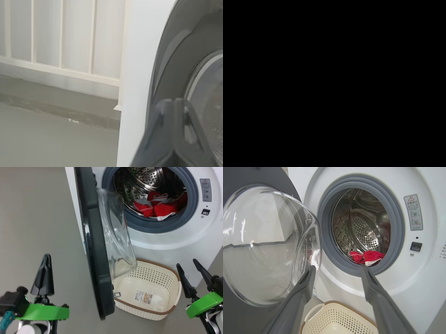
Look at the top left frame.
(1) How much further from the lens than the spot at pixel (102, 126) is the spot at pixel (9, 53)?
Solution: 0.22 m.
(2) Check whether the spot at pixel (110, 163) lies at a greater depth than the spot at pixel (121, 32).
Solution: No.
(3) Kindly provide the distance between the spot at pixel (9, 166) and the spot at pixel (102, 126).
Solution: 0.47 m.
(4) If I'm looking through this camera, how far away is the spot at pixel (45, 11)?
Solution: 1.58 m.
(5) What's the camera's distance to the spot at pixel (11, 78)?
Solution: 1.83 m.
(6) What depth does the camera see the spot at pixel (9, 166) at?
Solution: 1.17 m.
(7) How far does the spot at pixel (11, 78) sit from the spot at pixel (110, 163)?
Solution: 0.94 m.
(8) Could you tell me how far apart the spot at pixel (9, 53) and the spot at pixel (45, 11) really are?
Solution: 0.33 m.
